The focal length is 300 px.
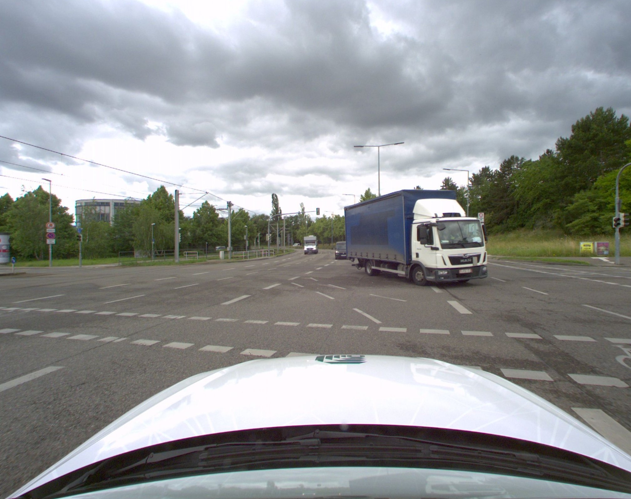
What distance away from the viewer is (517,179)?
43.3 m

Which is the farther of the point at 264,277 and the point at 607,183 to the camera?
the point at 607,183

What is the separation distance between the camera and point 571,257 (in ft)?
70.1

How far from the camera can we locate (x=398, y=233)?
39.2ft

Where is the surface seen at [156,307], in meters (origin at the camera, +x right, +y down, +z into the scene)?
(-4.23, 1.52, 8.55)

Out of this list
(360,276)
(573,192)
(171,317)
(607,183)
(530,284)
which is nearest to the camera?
(171,317)

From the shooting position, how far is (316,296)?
949 cm

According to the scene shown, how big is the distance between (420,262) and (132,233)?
53514mm

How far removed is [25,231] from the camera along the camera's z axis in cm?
4184

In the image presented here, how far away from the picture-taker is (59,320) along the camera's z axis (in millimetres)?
7370

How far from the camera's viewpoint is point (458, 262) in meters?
10.7

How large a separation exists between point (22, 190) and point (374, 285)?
5050 cm

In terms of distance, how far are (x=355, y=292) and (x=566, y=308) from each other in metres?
5.46

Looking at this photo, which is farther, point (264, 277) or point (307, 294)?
point (264, 277)

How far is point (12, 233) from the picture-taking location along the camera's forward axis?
163 feet

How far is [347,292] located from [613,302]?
6.88 m

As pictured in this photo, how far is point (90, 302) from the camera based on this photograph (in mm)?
9883

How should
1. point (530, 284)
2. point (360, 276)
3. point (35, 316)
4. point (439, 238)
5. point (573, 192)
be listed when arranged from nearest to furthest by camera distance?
1. point (35, 316)
2. point (530, 284)
3. point (439, 238)
4. point (360, 276)
5. point (573, 192)

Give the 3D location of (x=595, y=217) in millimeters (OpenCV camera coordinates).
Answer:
(31593, -3504, 31936)

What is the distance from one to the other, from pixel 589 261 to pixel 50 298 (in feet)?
90.1

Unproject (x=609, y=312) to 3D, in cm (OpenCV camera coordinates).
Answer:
(618, 131, 597)

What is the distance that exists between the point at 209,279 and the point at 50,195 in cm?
5390
